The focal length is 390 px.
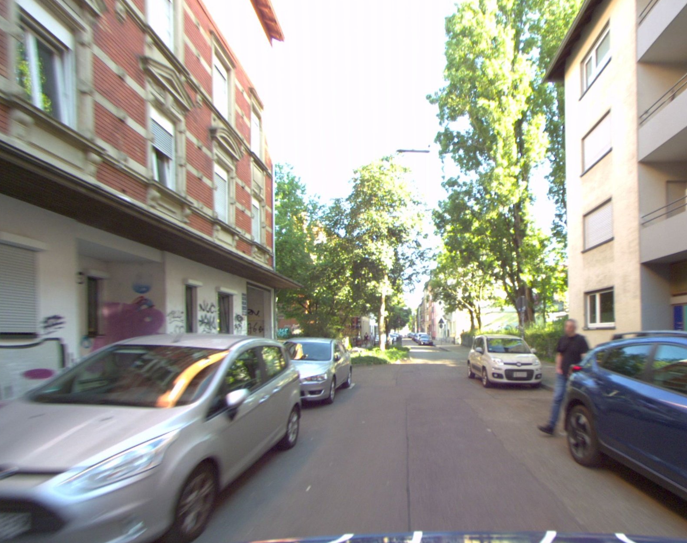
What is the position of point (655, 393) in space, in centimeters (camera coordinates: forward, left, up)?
(295, -278, -106)

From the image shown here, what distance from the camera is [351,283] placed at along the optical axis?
24120 millimetres

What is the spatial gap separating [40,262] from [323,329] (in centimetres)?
2232

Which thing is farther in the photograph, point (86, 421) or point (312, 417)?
point (312, 417)

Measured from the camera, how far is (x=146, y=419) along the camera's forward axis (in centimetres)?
350

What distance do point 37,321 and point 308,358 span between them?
6.25 meters

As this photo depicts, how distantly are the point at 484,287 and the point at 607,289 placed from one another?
28.5 m

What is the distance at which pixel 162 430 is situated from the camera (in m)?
3.28

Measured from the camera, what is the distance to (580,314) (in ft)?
42.4

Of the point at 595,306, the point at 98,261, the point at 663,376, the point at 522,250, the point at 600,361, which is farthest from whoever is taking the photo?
the point at 522,250

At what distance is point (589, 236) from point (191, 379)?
1306cm

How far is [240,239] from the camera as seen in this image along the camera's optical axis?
14.6 metres

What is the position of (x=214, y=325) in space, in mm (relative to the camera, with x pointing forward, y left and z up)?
(12266, 3569, -1655)

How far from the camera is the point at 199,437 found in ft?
11.1

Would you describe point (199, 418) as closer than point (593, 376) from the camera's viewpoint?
Yes

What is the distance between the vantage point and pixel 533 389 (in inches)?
397

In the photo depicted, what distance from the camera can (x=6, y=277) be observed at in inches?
257

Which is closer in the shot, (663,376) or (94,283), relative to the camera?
(663,376)

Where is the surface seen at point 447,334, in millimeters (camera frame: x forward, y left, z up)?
(57473, -16072, -9438)

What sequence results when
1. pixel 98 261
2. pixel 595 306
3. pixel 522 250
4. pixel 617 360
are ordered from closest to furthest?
pixel 617 360 → pixel 98 261 → pixel 595 306 → pixel 522 250

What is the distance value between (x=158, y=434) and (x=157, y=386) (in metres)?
2.01

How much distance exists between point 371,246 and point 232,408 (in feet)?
57.1

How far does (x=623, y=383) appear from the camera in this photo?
12.2 ft
